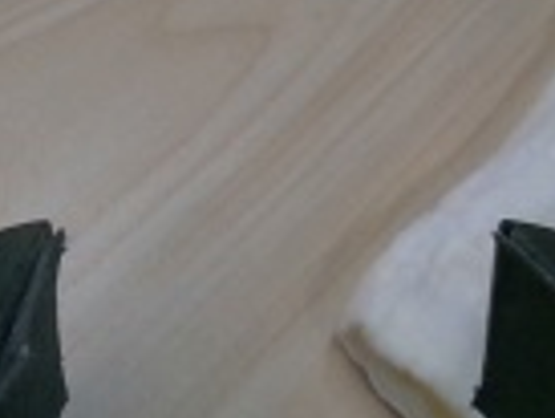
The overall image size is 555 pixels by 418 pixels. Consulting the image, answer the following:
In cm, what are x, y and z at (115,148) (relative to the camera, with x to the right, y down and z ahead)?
(-3.0, -1.1, 16.2)

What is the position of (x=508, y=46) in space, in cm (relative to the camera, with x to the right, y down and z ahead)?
(5.5, -3.9, 21.8)

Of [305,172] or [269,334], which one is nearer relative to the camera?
[269,334]

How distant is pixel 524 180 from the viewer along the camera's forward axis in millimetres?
185

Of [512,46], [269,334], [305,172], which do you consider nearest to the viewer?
[269,334]

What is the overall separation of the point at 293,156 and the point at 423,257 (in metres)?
0.033

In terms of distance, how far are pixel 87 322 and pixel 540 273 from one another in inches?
3.02

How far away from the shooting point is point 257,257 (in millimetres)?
160

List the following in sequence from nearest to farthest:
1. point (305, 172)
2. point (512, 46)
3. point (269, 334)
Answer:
point (269, 334)
point (305, 172)
point (512, 46)

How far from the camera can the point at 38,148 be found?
0.156 metres

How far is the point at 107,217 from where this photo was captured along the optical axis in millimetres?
153

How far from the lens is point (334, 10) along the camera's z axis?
8.00 inches

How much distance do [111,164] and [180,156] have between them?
14 millimetres

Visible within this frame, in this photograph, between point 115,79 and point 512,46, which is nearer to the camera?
point 115,79

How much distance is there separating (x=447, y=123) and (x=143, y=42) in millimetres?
68

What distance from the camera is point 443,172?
0.188m

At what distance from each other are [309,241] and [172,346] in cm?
3.6

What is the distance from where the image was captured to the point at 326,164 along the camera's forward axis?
0.582 ft

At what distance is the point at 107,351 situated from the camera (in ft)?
0.458

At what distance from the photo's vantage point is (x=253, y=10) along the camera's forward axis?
194 mm

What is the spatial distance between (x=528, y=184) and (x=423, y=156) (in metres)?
0.022

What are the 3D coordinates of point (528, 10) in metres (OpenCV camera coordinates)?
(0.062, -0.050, 0.229)
